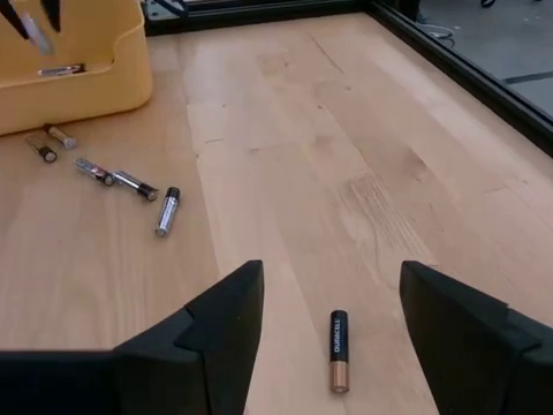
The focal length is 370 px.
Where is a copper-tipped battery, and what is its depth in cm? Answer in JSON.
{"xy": [339, 316], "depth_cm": 21.8}
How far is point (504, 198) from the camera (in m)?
0.30
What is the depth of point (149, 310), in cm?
22.8
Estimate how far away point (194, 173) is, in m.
0.32
